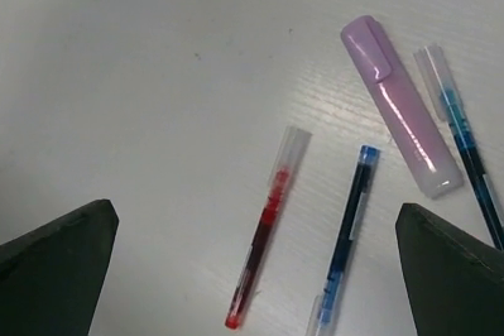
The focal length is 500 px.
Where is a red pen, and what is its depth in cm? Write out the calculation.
Position in the image: (296, 138)
Opposite edges: (228, 326), (300, 129)
Size in the image = sqrt((300 - 228)**2 + (326 - 129)**2) = 210 px
True size ~ 14.0 cm
Depth = focal length * true size / size in the image = 500 * 14.0 / 210 = 33.3 cm
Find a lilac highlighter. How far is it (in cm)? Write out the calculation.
Position in the image: (411, 125)
Opposite edges: (356, 21), (447, 193)
Size in the image = sqrt((447 - 356)**2 + (193 - 21)**2) = 195 px
True size ~ 11.6 cm
Depth = focal length * true size / size in the image = 500 * 11.6 / 195 = 29.7 cm
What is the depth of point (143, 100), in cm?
39.2
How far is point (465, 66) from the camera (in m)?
0.28
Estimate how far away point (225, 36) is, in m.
0.36
